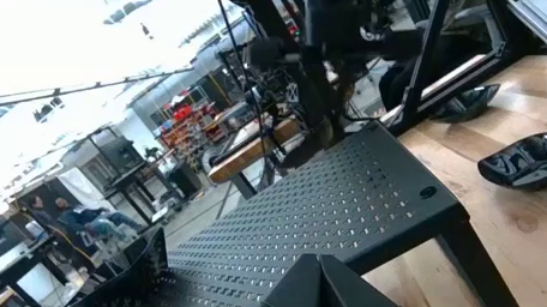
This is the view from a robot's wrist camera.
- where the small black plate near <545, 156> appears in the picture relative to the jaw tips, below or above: above
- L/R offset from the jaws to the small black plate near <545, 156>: right by 0.236 m
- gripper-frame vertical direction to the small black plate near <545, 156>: down
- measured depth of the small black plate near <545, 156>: 0.372 m
